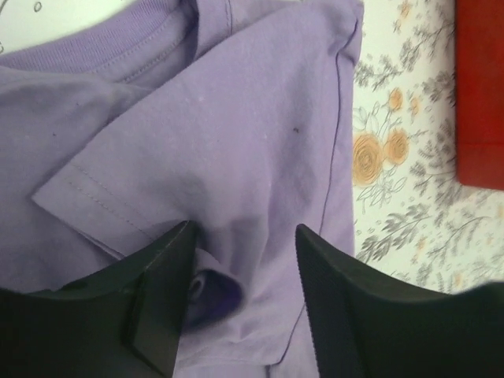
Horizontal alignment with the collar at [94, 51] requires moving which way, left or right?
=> left
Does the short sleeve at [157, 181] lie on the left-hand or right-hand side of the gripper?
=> left
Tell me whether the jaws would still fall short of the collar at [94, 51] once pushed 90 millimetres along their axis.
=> No.
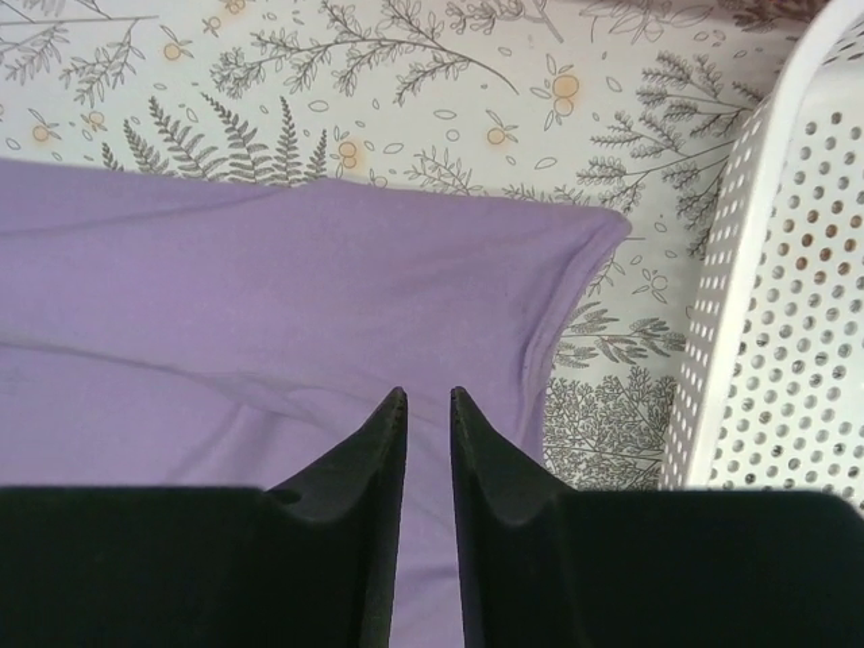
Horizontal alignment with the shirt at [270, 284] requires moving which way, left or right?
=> left
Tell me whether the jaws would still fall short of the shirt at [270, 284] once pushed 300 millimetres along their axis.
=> No.
